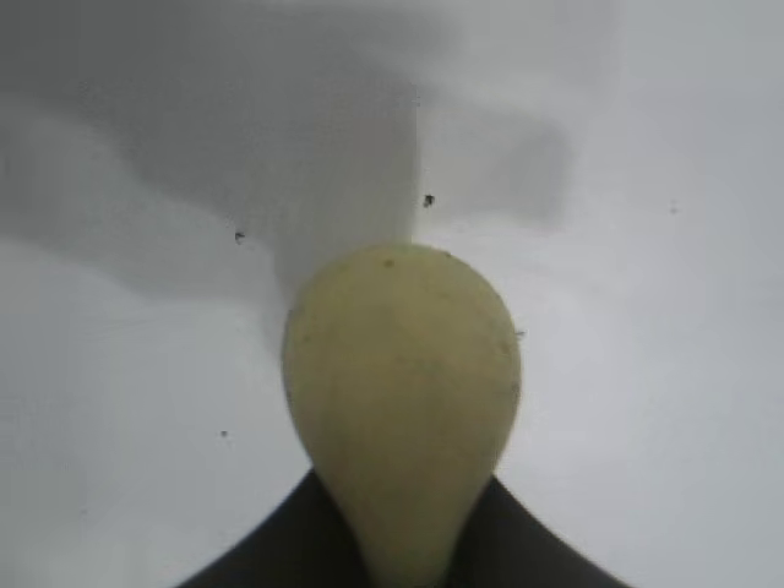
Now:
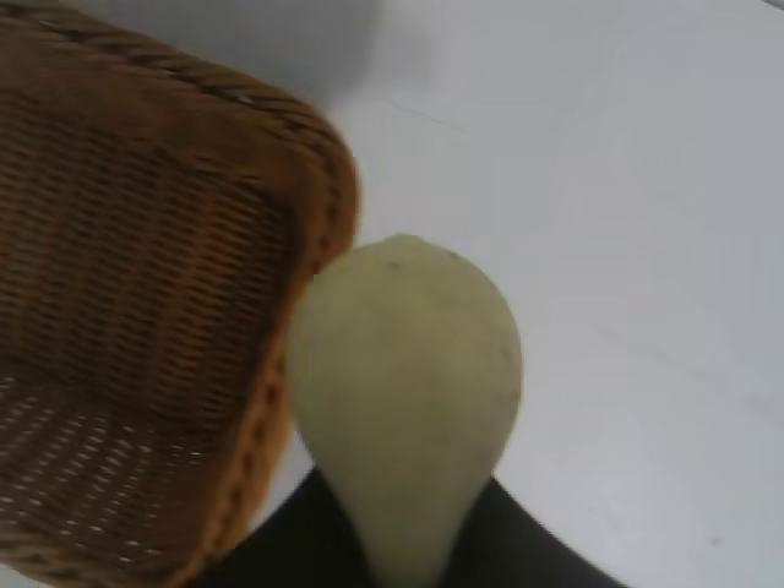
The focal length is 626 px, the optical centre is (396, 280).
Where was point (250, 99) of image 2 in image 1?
out of view
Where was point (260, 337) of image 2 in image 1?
out of view
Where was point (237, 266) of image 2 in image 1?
out of view
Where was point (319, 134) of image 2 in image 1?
out of view
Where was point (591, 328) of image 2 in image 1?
out of view
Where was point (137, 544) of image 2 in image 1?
out of view
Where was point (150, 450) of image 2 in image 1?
out of view
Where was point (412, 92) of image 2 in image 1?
out of view
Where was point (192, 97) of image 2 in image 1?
out of view
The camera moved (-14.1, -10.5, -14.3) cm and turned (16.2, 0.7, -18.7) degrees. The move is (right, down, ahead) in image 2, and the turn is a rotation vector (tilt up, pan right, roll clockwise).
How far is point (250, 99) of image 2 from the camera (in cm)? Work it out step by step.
Match in image 1: out of view, so can't triangulate
Depth ≈ 21.1 cm
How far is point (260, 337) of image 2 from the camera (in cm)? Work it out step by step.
Match in image 1: out of view, so can't triangulate
Depth ≈ 29.4 cm
